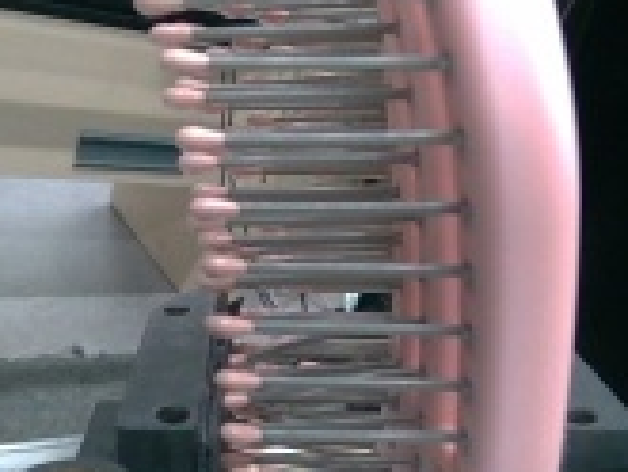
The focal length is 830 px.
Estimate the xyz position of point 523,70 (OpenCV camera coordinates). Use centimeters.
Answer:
(1.7, -1.3, 7.0)

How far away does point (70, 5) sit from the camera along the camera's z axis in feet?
3.02

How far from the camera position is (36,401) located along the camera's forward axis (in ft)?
4.50

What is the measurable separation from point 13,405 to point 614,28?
1.15 meters

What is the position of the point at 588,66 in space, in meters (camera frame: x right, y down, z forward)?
(0.436, -0.269, 1.394)

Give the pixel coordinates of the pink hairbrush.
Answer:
(473,237)

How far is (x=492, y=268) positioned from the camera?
0.07 meters

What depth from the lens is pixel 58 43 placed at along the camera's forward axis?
1.27 metres

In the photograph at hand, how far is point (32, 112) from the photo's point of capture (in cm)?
131.3

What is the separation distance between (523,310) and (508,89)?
0.02 meters

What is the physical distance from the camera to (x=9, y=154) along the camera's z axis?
133.6 cm

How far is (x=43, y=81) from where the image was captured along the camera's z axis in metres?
1.30

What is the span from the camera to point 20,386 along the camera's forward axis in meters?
1.39

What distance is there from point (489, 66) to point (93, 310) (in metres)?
1.65

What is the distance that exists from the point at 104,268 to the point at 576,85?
3.374 feet
